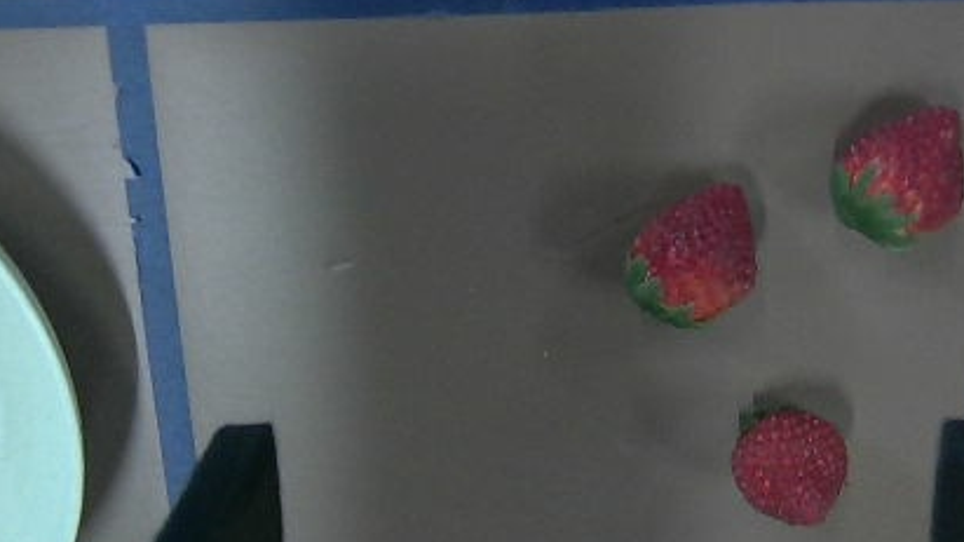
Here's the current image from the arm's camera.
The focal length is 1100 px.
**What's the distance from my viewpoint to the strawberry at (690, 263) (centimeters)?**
27.1 centimeters

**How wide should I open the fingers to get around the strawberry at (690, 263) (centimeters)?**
3.5 centimeters

